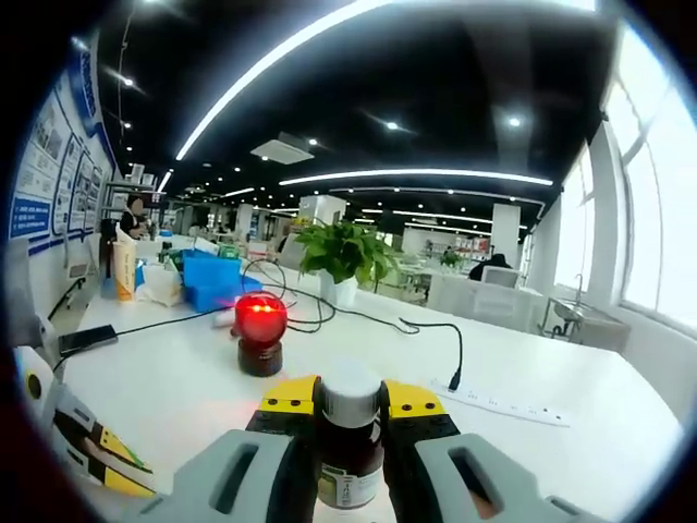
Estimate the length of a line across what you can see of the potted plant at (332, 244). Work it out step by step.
Real size ≈ 25.9 cm
Opposite edges: (315, 224), (363, 281)
Size in the image = √((363 − 315)² + (281 − 224)²) = 75 px
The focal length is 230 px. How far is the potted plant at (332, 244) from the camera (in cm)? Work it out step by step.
Distance = focal length × real size ÷ size in the image = 230 × 25.9 ÷ 75 = 79.4 cm
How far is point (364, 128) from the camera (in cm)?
298.8
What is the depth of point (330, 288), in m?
0.829
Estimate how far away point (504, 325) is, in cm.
84.3
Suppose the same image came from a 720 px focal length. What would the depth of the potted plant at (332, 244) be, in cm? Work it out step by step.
Distance = focal length × real size ÷ size in the image = 720 × 25.9 ÷ 75 = 248.6 cm
